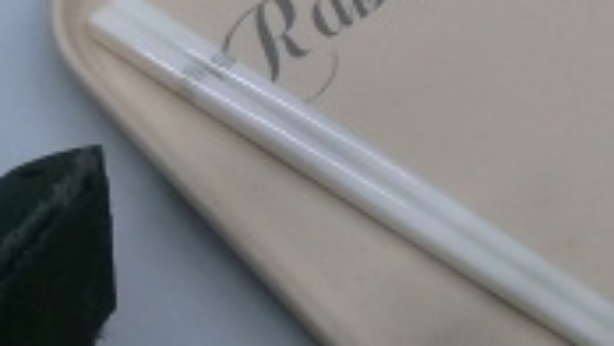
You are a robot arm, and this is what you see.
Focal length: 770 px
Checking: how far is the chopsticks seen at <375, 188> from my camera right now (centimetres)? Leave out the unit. 18.1
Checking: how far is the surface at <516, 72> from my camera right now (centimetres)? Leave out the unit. 20.3
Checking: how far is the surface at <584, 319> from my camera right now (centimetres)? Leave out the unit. 16.8
